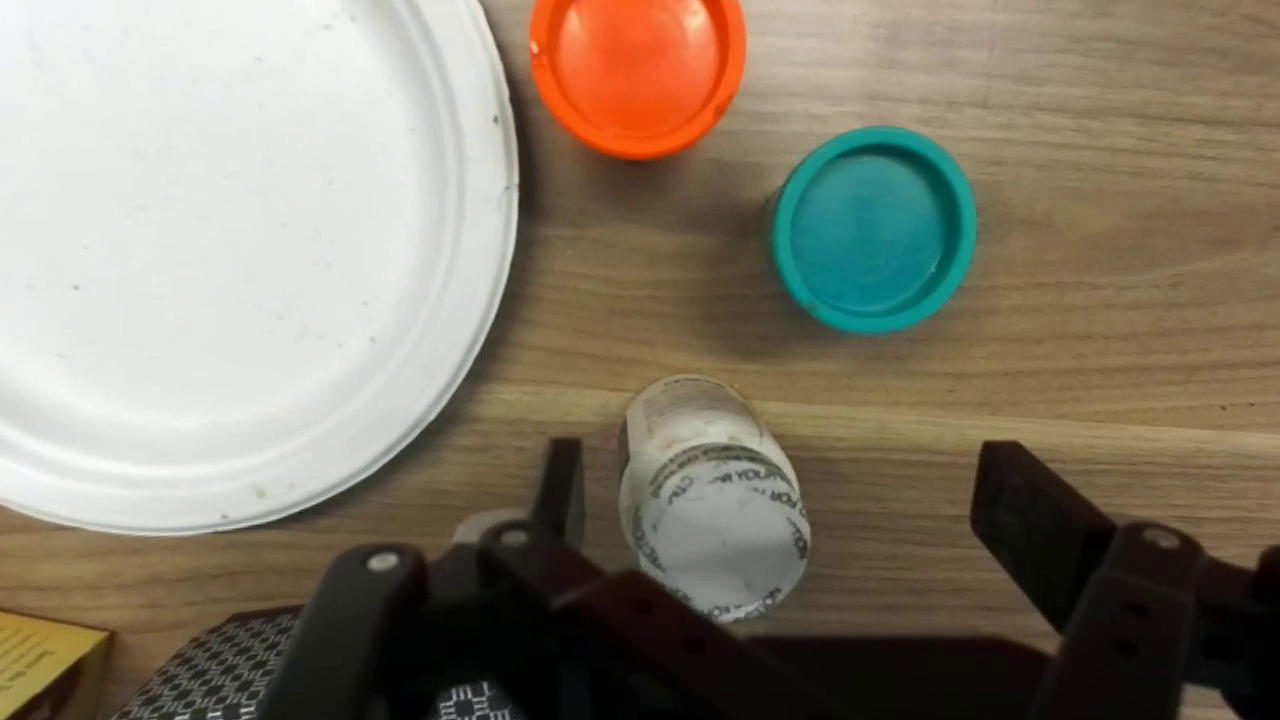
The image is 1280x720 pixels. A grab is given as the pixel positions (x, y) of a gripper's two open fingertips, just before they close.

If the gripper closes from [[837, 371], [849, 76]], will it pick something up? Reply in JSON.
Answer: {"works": true}

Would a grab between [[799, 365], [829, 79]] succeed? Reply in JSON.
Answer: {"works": true}

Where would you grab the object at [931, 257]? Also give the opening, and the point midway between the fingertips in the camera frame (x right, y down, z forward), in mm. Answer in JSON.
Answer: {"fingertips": [[828, 351], [848, 98]], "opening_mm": 71, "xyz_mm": [56, -38, 209]}

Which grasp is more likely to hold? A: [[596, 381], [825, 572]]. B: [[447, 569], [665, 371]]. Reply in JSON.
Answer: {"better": "A", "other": "slips"}

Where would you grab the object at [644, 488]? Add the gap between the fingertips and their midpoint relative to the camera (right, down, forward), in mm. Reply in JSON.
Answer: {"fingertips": [[591, 523], [822, 436]], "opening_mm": 65, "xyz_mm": [16, 31, 193]}

